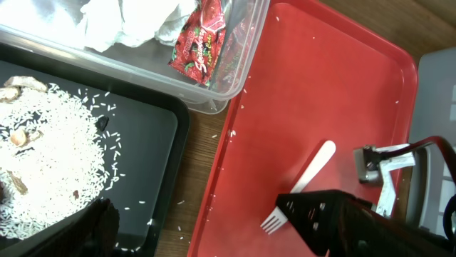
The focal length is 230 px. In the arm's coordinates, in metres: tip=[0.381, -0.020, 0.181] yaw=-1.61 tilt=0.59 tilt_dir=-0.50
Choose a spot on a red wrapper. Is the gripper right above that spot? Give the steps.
Red wrapper: pixel (200, 40)
Where the gripper would land: (182, 167)
Offset right in the image ≈ 0.015 m
Offset up in the image ≈ 0.150 m
Image right, in the arm's axes = (cos(yaw), sin(yaw)) = (cos(-1.61), sin(-1.61)) = (-0.039, -0.999)
Image up, in the arm's axes = (-sin(yaw), cos(yaw)) = (0.999, -0.039)
Move = offset right × image right + offset up × image up = 0.015 × (-0.039, -0.999) + 0.150 × (0.999, -0.039) = (0.149, -0.021) m
Target = tip + move = (0.381, -0.020) + (0.149, -0.021) = (0.530, -0.041) m
Length of the move = √(0.149² + (-0.021)²) = 0.150 m
Lined up (within 0.02 m)? 0.150 ≥ 0.02, so no
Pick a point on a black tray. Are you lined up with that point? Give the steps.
Black tray: pixel (151, 120)
Where the gripper would land: (182, 167)
Offset right in the image ≈ -0.037 m
Offset up in the image ≈ 0.055 m
Image right, in the arm's axes = (cos(yaw), sin(yaw)) = (cos(-1.61), sin(-1.61)) = (-0.039, -0.999)
Image up, in the arm's axes = (-sin(yaw), cos(yaw)) = (0.999, -0.039)
Move = offset right × image right + offset up × image up = -0.037 × (-0.039, -0.999) + 0.055 × (0.999, -0.039) = (0.056, 0.035) m
Target = tip + move = (0.381, -0.020) + (0.056, 0.035) = (0.437, 0.015) m
Length of the move = √(0.056² + 0.035²) = 0.066 m
Lined up (within 0.02 m)? 0.066 ≥ 0.02, so no
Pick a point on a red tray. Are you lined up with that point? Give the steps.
Red tray: pixel (330, 88)
Where the gripper would land: (182, 167)
Offset right in the image ≈ 0.214 m
Offset up in the image ≈ 0.112 m
Image right, in the arm's axes = (cos(yaw), sin(yaw)) = (cos(-1.61), sin(-1.61)) = (-0.039, -0.999)
Image up, in the arm's axes = (-sin(yaw), cos(yaw)) = (0.999, -0.039)
Move = offset right × image right + offset up × image up = 0.214 × (-0.039, -0.999) + 0.112 × (0.999, -0.039) = (0.104, -0.218) m
Target = tip + move = (0.381, -0.020) + (0.104, -0.218) = (0.485, -0.238) m
Length of the move = √(0.104² + (-0.218)²) = 0.242 m
Lined up (within 0.02 m)? 0.242 ≥ 0.02, so no
